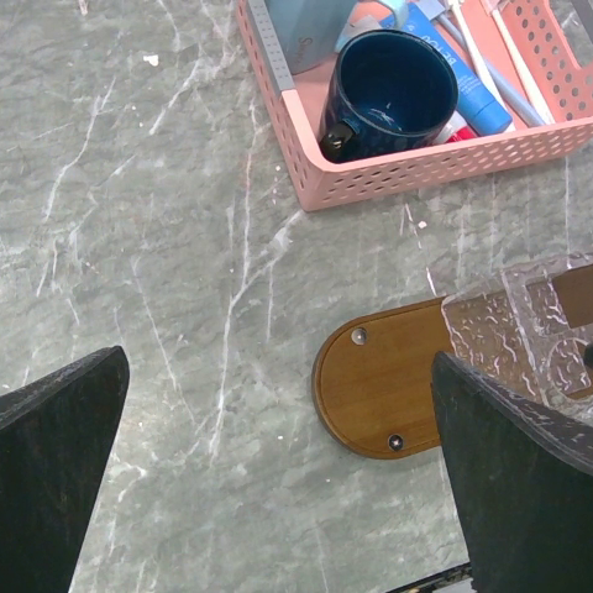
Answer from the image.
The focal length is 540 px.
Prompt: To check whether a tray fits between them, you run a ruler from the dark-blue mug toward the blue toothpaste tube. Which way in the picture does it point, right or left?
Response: Right

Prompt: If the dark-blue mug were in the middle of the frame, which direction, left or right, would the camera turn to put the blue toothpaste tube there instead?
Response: Right

